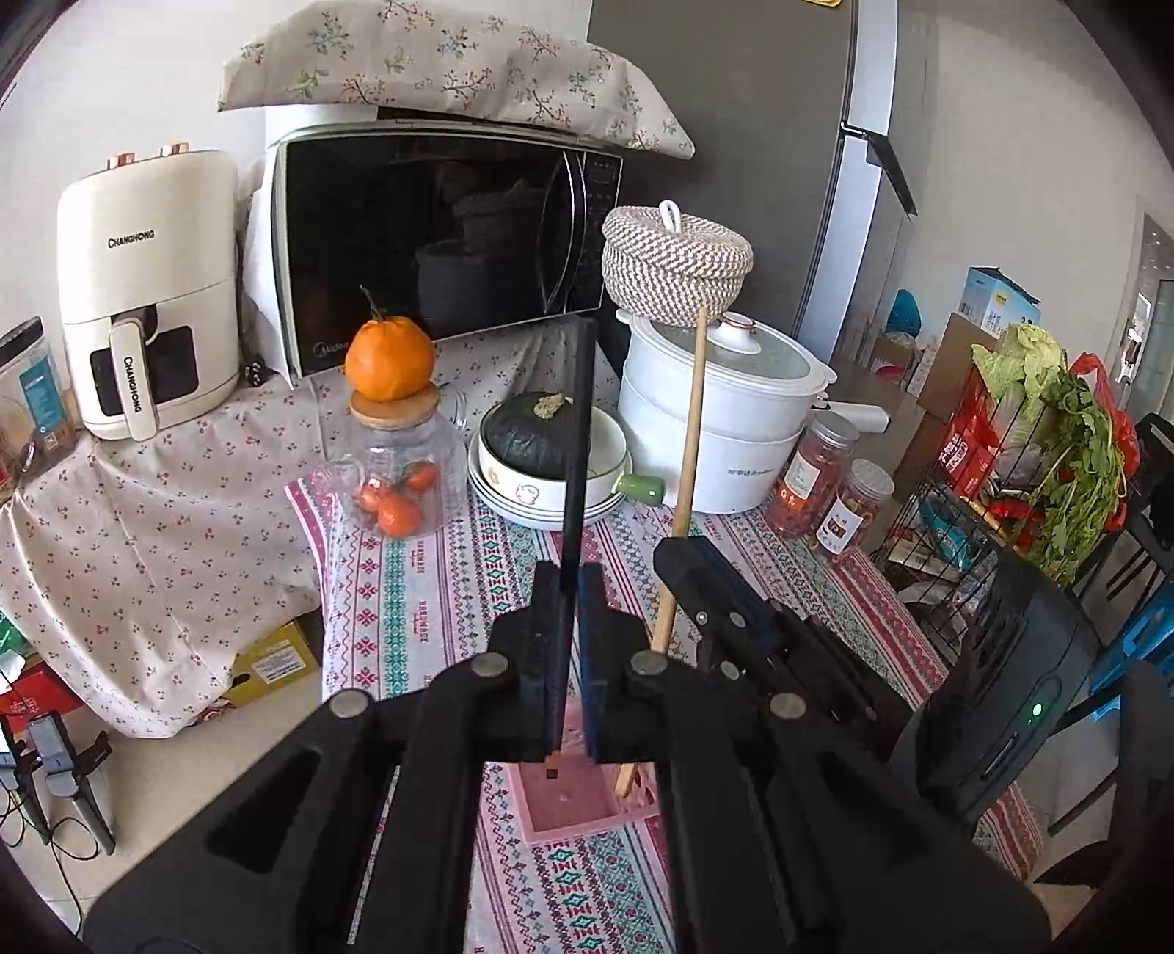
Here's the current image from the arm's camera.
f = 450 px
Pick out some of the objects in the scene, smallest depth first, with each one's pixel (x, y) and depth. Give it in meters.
orange pumpkin: [387, 359]; 0.335 m
white electric pot: [761, 387]; 0.374 m
plastic jar: [866, 486]; 0.381 m
dark green pumpkin: [532, 445]; 0.402 m
woven basket: [652, 271]; 0.415 m
white bowl: [500, 504]; 0.419 m
glass jar: [817, 466]; 0.421 m
black microwave oven: [454, 227]; 0.431 m
glass jar: [405, 475]; 0.435 m
white bowl: [609, 460]; 0.440 m

